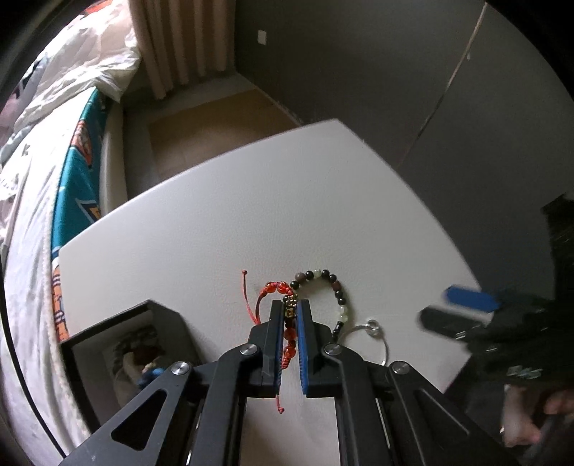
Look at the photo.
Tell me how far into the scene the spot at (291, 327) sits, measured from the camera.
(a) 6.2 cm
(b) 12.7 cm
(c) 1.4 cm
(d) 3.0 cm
(b) 12.7 cm
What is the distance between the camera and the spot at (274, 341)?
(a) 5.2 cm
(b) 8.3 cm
(b) 8.3 cm
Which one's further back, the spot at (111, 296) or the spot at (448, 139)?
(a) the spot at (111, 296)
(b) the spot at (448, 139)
(b) the spot at (448, 139)
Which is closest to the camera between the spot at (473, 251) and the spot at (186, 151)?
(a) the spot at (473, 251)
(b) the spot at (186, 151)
(a) the spot at (473, 251)
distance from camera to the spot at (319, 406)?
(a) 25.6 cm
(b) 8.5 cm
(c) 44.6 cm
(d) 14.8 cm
(d) 14.8 cm
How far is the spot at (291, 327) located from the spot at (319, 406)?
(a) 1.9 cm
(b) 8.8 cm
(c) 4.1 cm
(b) 8.8 cm
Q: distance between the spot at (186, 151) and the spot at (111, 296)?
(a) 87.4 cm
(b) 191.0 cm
(a) 87.4 cm
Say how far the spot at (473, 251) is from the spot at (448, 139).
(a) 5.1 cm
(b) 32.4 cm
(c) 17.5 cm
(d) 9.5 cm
(b) 32.4 cm
